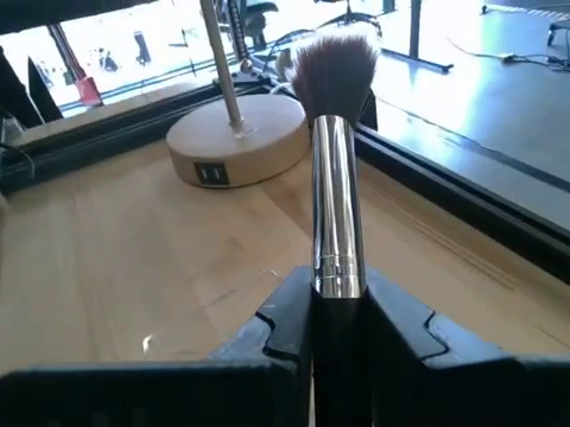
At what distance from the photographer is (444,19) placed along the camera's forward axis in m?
3.67

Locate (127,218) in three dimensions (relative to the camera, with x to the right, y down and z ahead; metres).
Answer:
(-0.135, 0.005, 0.338)

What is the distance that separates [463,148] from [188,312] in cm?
198.6

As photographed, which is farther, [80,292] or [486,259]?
[80,292]

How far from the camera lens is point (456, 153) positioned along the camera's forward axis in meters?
1.90

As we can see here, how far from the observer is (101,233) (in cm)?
32.6

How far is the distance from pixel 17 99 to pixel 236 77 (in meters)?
0.50

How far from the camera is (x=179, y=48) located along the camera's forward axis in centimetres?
325.2

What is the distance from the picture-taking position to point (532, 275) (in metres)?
0.23

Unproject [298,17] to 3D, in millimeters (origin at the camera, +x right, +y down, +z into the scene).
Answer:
(118, -1658, 3250)

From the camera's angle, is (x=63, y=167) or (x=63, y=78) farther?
(x=63, y=78)

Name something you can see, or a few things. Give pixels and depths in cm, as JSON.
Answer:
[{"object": "brush", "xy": [337, 189], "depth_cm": 9.8}]

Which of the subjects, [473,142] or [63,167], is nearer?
[63,167]

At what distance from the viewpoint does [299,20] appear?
3.26 meters

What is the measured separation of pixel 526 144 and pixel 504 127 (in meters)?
0.20

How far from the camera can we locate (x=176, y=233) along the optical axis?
0.31 meters

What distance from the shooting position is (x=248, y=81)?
1.646 feet

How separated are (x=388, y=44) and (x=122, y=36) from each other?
2165 millimetres
